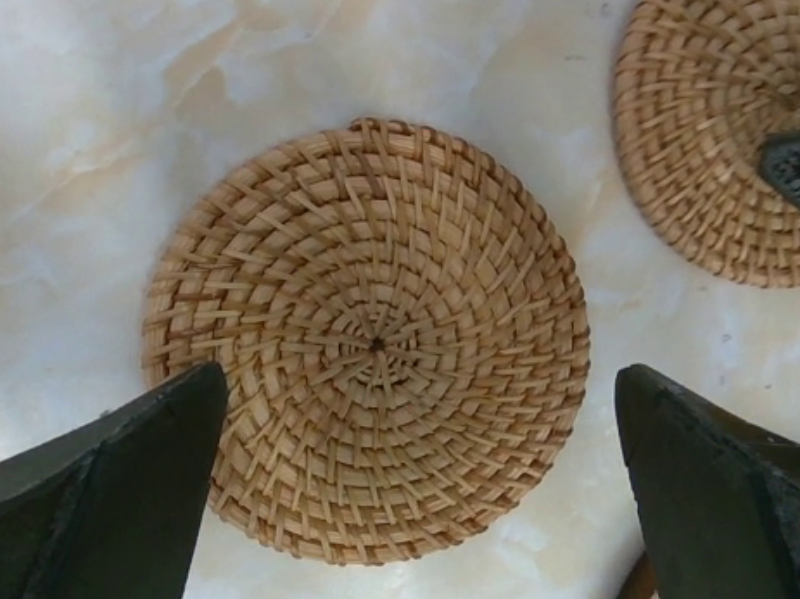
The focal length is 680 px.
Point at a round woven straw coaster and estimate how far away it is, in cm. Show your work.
Location: (379, 285)
Edge pixels: (276, 149), (466, 535)
Apparent size = sqrt((466 - 276)**2 + (535 - 149)**2) = 430 px
Actual size ~ 10.5 cm
Distance from the camera = focal length * actual size / apparent size = 680 * 10.5 / 430 = 16.6 cm
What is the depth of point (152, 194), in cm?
15.0
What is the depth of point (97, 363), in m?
0.151
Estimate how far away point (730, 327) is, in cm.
18.6
